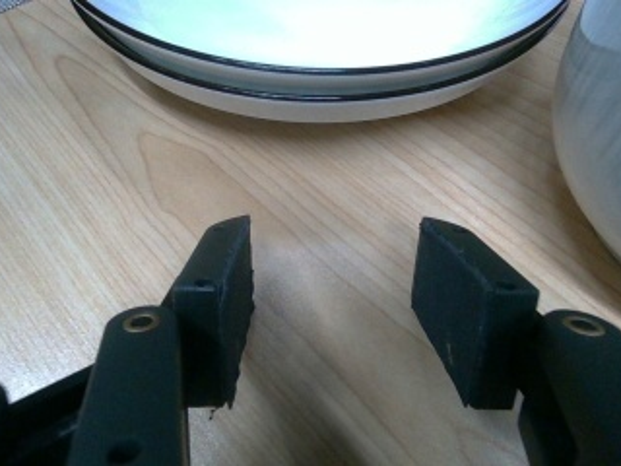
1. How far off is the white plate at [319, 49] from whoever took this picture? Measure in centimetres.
15.3 centimetres
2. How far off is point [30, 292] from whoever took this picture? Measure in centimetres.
11.1 centimetres
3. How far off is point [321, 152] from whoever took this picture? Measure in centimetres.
14.0 centimetres
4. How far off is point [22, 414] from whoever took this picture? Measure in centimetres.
5.7 centimetres
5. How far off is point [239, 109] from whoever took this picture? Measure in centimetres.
11.6 centimetres
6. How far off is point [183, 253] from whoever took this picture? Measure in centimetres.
11.8 centimetres
